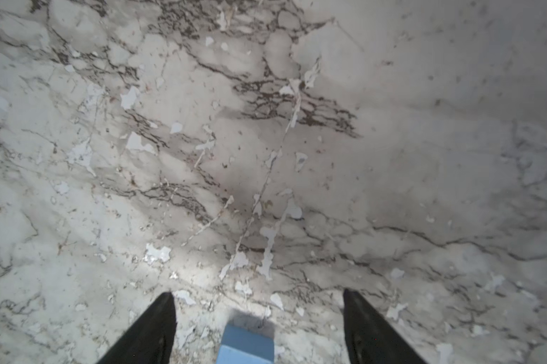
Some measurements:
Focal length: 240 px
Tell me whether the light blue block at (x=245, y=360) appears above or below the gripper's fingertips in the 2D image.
Below

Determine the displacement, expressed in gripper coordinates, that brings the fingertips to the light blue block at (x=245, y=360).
0.5 centimeters left, 4.6 centimeters down, 0.6 centimeters forward

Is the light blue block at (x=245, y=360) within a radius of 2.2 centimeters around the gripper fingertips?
Nope

